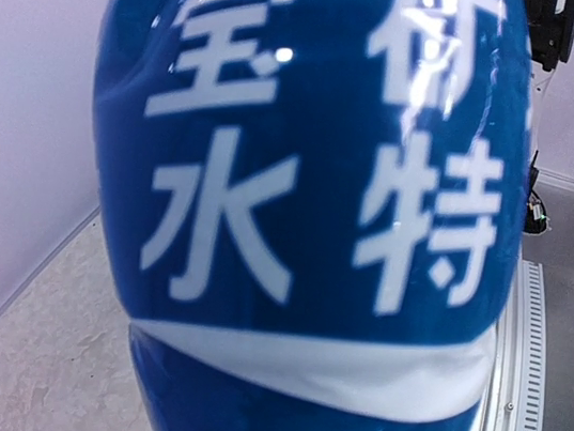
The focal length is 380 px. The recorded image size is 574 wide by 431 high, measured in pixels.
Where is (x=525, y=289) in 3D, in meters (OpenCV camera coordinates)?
(0.380, 0.114, 0.512)

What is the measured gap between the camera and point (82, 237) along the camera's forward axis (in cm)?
66.1

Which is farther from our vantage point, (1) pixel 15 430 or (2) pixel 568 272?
(2) pixel 568 272

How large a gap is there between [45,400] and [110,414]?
0.11 m

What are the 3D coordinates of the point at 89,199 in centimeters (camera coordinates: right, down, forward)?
(-41.6, -3.7, 72.2)

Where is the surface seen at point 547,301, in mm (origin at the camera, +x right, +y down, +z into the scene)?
(415, 132, 490)

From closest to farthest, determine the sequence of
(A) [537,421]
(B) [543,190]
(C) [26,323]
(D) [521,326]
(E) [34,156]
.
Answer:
(A) [537,421] → (D) [521,326] → (C) [26,323] → (E) [34,156] → (B) [543,190]

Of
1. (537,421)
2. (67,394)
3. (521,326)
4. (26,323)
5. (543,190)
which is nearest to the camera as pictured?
(537,421)

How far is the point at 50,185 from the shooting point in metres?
0.62

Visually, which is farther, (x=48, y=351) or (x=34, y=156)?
(x=34, y=156)

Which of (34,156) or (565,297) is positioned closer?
(565,297)

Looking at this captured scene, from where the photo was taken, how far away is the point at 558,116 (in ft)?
2.19

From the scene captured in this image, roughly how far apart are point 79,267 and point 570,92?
1.04 meters

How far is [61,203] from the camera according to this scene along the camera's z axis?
65.4 cm

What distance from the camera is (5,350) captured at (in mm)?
463

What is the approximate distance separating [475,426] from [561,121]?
26.66 inches

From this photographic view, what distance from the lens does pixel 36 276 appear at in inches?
23.06

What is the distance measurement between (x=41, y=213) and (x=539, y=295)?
2.901ft

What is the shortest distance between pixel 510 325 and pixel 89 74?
0.86 metres

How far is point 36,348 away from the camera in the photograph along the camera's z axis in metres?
0.47

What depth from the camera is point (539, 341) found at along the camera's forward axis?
1.436 ft

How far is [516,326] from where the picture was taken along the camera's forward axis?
463mm

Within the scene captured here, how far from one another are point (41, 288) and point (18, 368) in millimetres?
163
